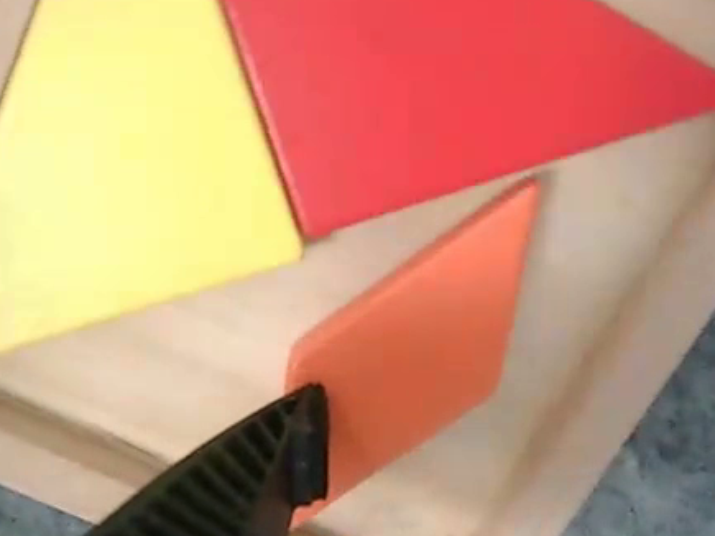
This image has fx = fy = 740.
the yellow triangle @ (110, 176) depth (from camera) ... 118 mm
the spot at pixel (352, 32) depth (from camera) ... 111 mm
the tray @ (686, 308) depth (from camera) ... 125 mm
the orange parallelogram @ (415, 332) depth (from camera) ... 125 mm
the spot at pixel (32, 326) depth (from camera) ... 124 mm
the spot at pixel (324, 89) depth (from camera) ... 113 mm
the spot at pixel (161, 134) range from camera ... 116 mm
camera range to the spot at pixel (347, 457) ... 132 mm
